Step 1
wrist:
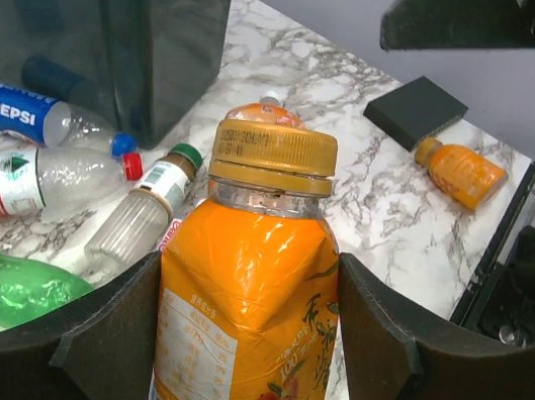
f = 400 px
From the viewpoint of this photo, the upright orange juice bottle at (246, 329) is 0.100 m away.
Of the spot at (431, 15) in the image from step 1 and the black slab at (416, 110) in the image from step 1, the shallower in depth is the spot at (431, 15) in the image from step 1.
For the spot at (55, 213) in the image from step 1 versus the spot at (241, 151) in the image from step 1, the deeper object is the spot at (55, 213) in the image from step 1.
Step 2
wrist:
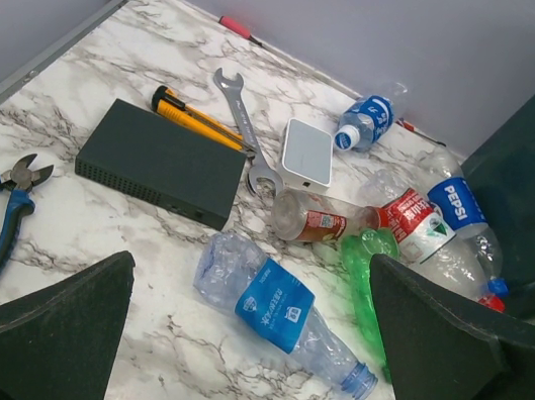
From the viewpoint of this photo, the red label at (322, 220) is 0.416 m away.
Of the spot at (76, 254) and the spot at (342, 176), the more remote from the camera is the spot at (342, 176).
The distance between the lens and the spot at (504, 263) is 0.514 m.
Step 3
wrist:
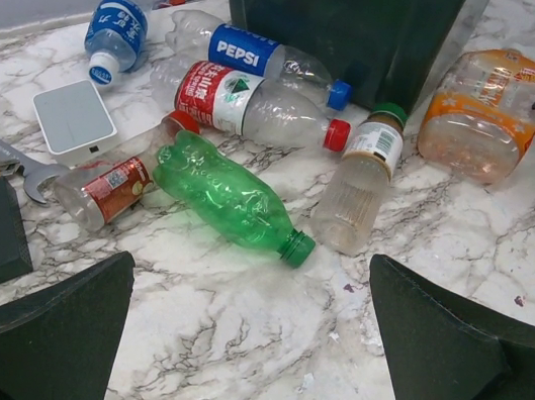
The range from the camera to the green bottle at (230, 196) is 0.338 m.
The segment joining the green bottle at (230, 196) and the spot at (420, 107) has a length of 0.286 m.
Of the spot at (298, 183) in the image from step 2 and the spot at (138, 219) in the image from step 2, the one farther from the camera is the spot at (298, 183) in the image from step 2.
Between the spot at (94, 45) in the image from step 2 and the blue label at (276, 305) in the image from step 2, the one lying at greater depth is the spot at (94, 45) in the image from step 2.
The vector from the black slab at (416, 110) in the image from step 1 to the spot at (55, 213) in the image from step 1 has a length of 0.534 m.
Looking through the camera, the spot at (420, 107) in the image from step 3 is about 0.486 m away.
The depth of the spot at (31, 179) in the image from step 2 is 0.356 m.
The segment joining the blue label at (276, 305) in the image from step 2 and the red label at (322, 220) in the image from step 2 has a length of 0.106 m.
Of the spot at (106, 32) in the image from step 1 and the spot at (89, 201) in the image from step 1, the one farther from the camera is the spot at (89, 201) in the image from step 1.
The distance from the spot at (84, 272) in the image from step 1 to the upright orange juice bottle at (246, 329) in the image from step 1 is 0.350 m.
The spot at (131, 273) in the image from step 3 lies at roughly 0.148 m from the camera.
